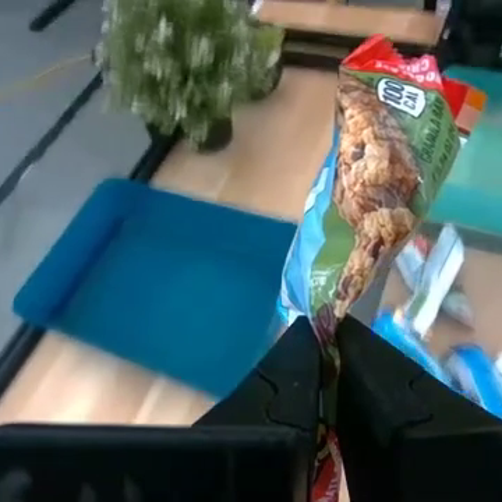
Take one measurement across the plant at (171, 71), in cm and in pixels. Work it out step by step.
Actual span ≈ 18.7 cm
Edge pixels: (102, 71), (272, 71)
Span in the image = 272 − 102 = 170 px
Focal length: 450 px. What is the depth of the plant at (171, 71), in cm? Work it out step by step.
Depth = focal length × actual span / span in the image = 450 × 18.7 / 170 = 49.5 cm
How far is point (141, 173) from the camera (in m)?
0.583
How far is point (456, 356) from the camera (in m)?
0.406
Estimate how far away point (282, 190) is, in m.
0.566
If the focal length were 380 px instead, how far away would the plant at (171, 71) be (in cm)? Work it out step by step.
Depth = focal length × actual span / span in the image = 380 × 18.7 / 170 = 41.8 cm
